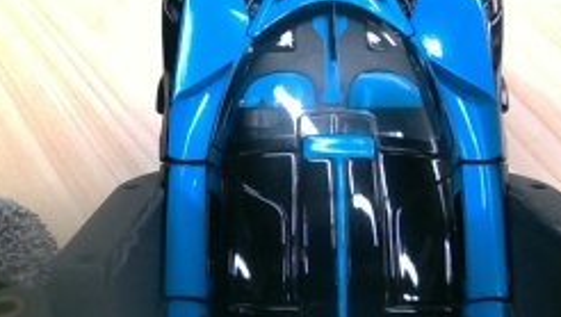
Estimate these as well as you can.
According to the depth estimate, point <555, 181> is 0.199 meters from the camera.
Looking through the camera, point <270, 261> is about 0.078 meters away.
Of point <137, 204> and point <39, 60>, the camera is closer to point <137, 204>.
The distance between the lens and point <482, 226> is 0.079 meters.
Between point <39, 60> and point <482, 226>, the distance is 0.223 meters.
